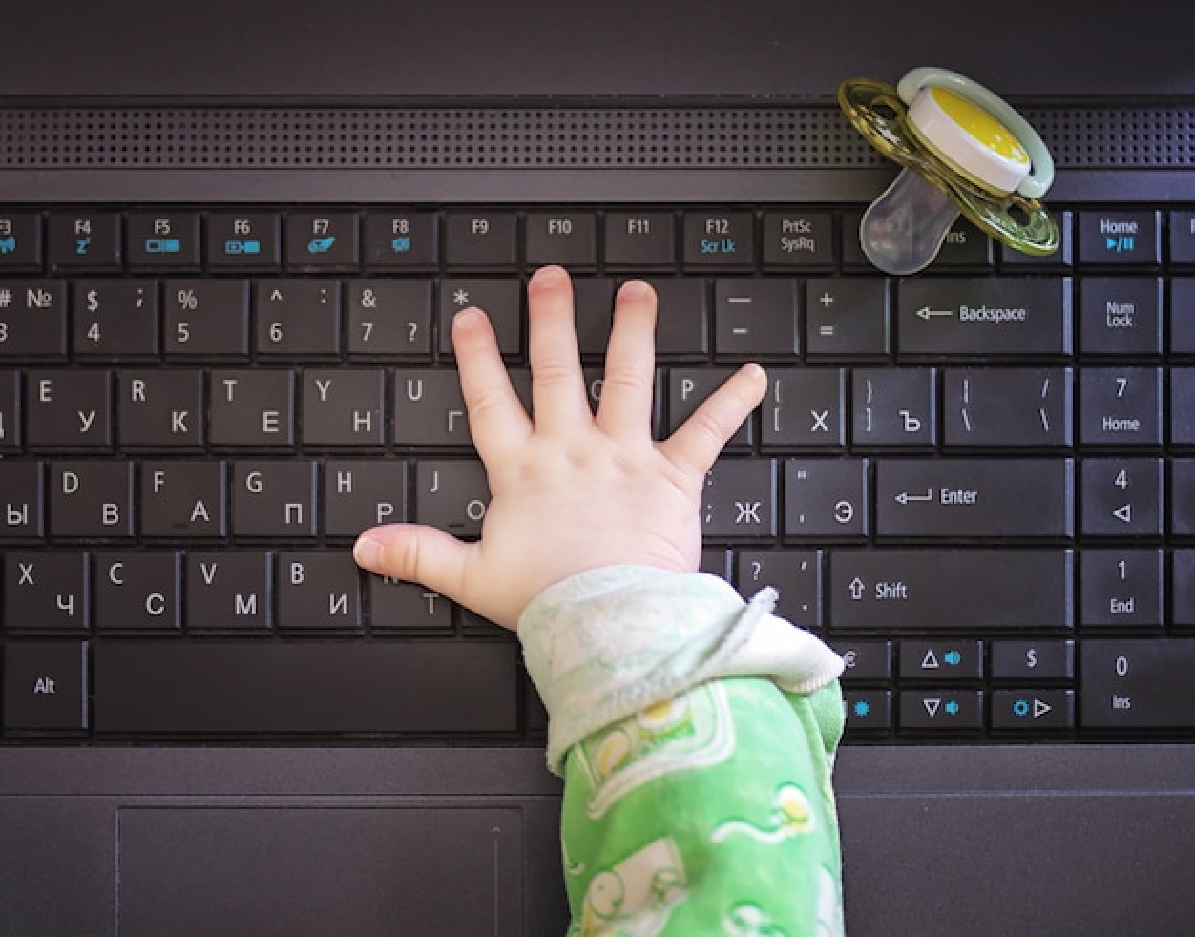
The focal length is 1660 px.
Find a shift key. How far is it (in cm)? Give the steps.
Pixel: (951, 588)
Edges: (829, 590), (1073, 588)
Apparent size = √((1073 − 829)² + (590 − 588)²) = 244 px
Actual size ≈ 5.2 cm
Depth = focal length × actual size ÷ apparent size = 1660 × 5.2 ÷ 244 = 35.4 cm
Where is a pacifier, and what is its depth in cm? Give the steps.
Pixel: (949, 168)
Edges: (842, 83), (1052, 250)
Apparent size = √((1052 − 842)² + (250 − 83)²) = 268 px
Actual size ≈ 5.5 cm
Depth = focal length × actual size ÷ apparent size = 1660 × 5.5 ÷ 268 = 34.1 cm
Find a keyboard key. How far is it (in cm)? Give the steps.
Pixel: (304, 687)
Edges: (94, 687), (514, 687)
Apparent size = 514 − 94 = 420 px
Actual size ≈ 8.9 cm
Depth = focal length × actual size ÷ apparent size = 1660 × 8.9 ÷ 420 = 35.2 cm
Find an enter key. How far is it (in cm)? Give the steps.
Pixel: (976, 499)
Edges: (877, 499), (1073, 499)
Apparent size = 1073 − 877 = 196 px
Actual size ≈ 4.2 cm
Depth = focal length × actual size ÷ apparent size = 1660 × 4.2 ÷ 196 = 35.6 cm
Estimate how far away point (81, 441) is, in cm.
35.3
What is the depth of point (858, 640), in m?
0.353
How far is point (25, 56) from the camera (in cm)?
35.2
